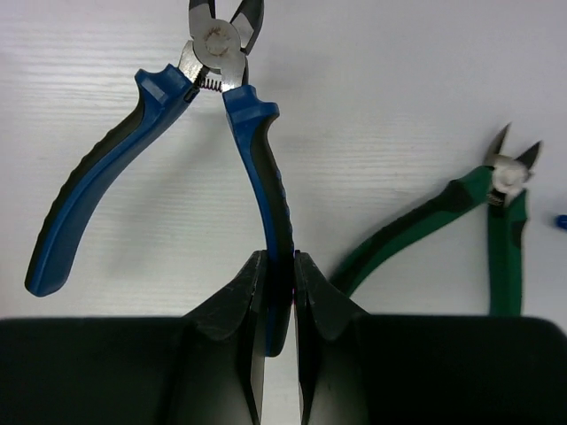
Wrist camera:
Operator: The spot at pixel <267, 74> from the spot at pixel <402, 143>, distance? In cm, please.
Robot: Approximately 8.7 centimetres.
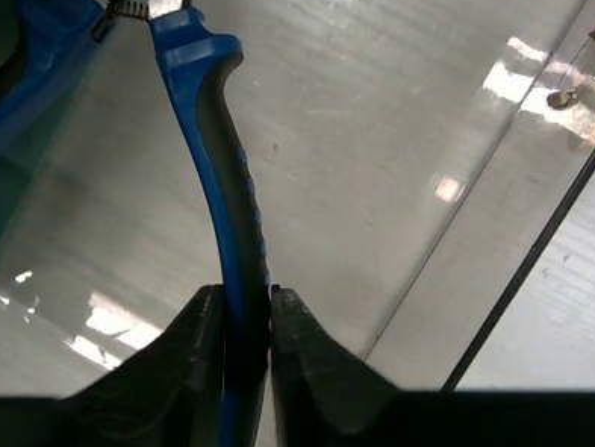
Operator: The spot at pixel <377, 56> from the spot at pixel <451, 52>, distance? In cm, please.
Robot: Approximately 2.4 centimetres.
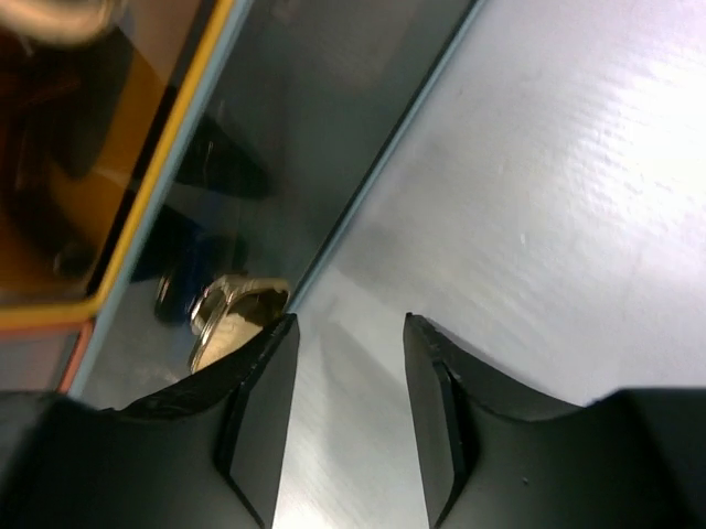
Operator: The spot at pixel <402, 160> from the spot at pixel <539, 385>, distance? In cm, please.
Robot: Approximately 8.3 centimetres.
